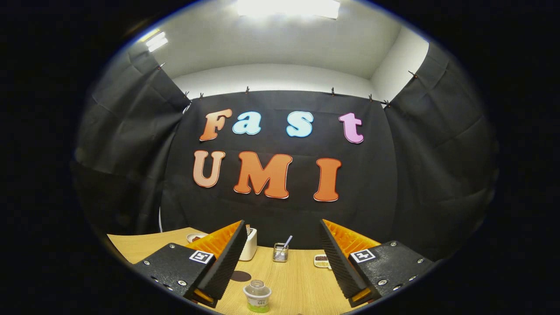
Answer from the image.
**Tell me the distance between the surface at (320, 202) and the white box-shaped holder at (249, 245). Give it in inches. Return JSON.**
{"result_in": 18.2}

**Of the two, the surface at (285, 102) and the white box-shaped holder at (249, 245), which is closest to the camera? Return JSON.**
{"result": "white box-shaped holder at (249, 245)"}

**depth of the surface at (300, 189)
Give it in inches. Return JSON.**
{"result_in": 31.5}

**For the surface at (226, 117) and the surface at (320, 202), which is farther from the camera? Return JSON.**
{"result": "surface at (226, 117)"}

**Where along the depth axis is the surface at (284, 134), counting from the camera? Give it in inches. Return JSON.**
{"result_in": 36.6}

**From this vantage point, how far off is the surface at (382, 115)? Give it in inches. Return JSON.**
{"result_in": 37.6}

